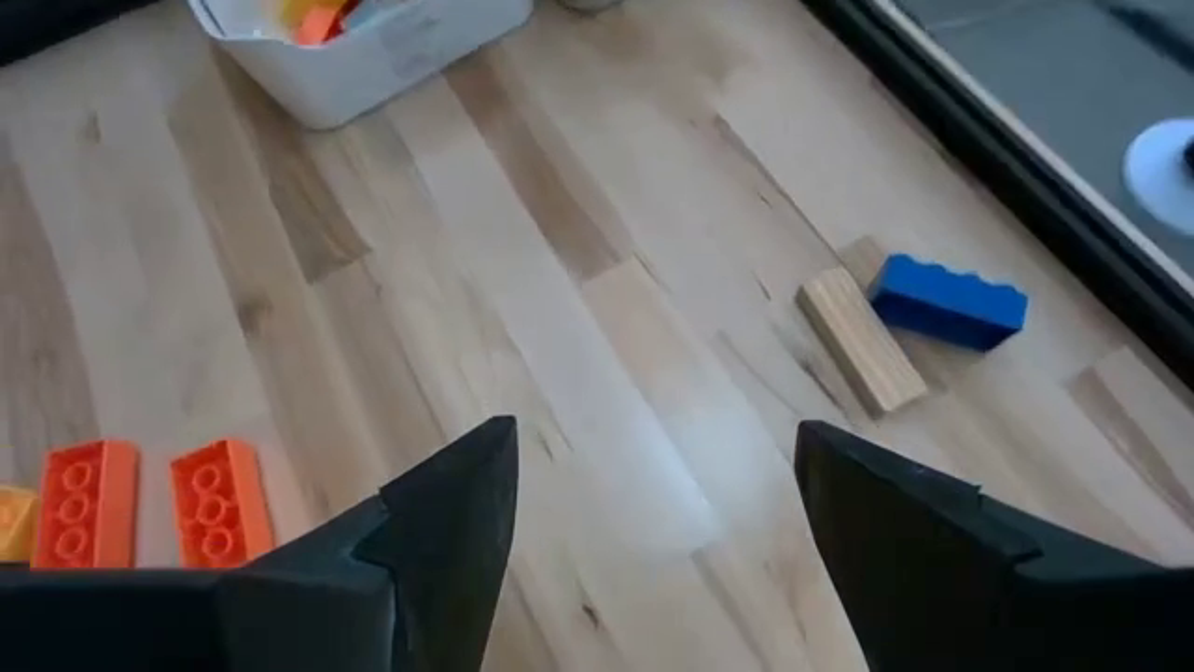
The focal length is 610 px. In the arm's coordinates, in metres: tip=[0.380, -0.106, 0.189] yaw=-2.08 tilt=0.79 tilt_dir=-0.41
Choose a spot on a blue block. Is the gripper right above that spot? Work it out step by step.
Blue block: pixel (952, 303)
Spot straight below the gripper: (667, 548)
Gap right in the image ≈ 0.137 m
Gap up in the image ≈ 0.104 m
Image right, in the arm's axes = (cos(yaw), sin(yaw)) = (cos(-2.08), sin(-2.08)) = (-0.487, -0.873)
Image up, in the arm's axes = (-sin(yaw), cos(yaw)) = (0.873, -0.487)
Move = gap right × image right + gap up × image up = 0.137 × (-0.487, -0.873) + 0.104 × (0.873, -0.487) = (0.024, -0.170) m
New position = tip + move = (0.380, -0.106) + (0.024, -0.170) = (0.404, -0.276) m
Distance to move = √(0.024² + (-0.170)²) = 0.172 m
Lined up (within 0.02 m)? 0.172 ≥ 0.02, so no
